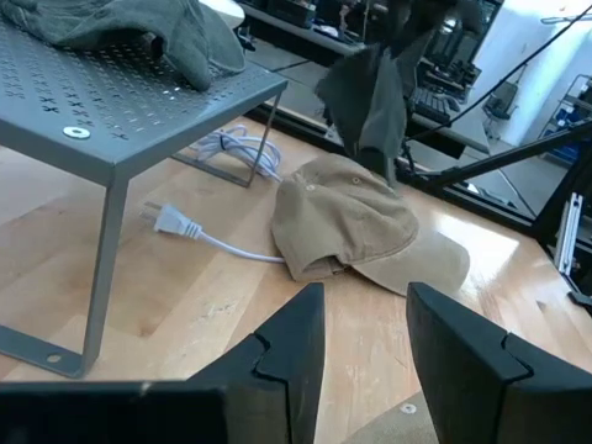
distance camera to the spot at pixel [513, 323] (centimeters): 43.2
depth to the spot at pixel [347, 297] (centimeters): 37.0
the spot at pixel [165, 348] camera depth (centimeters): 26.5
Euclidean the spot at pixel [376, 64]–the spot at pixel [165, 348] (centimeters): 43.9
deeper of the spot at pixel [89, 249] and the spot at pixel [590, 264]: spot at pixel [590, 264]
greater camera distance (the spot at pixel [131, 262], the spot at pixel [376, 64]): spot at pixel [376, 64]
